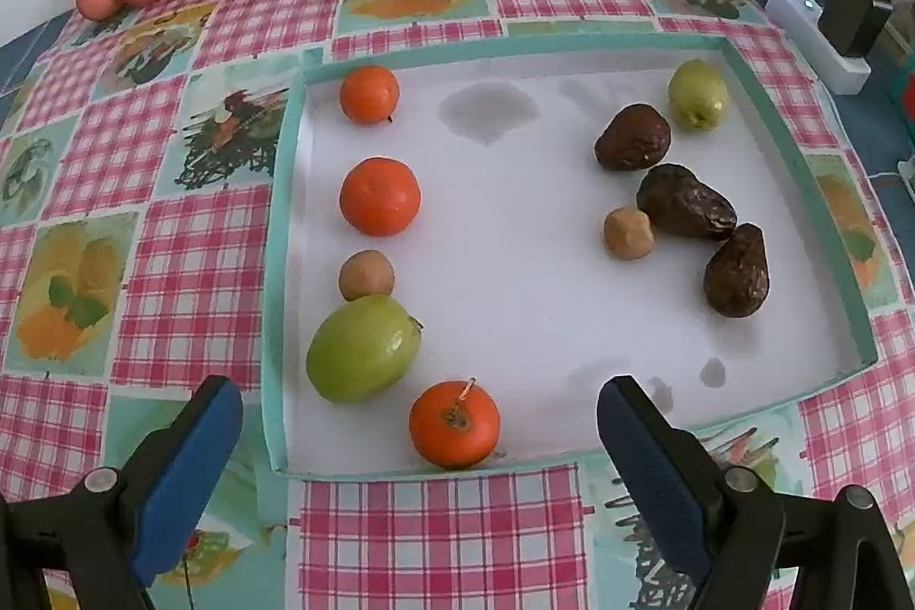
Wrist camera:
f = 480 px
**Work out how far the green apple near (x=364, y=346) is from the camera's viewpoint. I need it in cm.**
18.5 cm

**Work out how far the tray near (x=520, y=300) is from the camera's viewpoint. I need it in cm.**
22.1 cm

**Work out how far the small tan fruit near (x=369, y=272) is from the camera's viewpoint. I need it in cm.**
21.6 cm

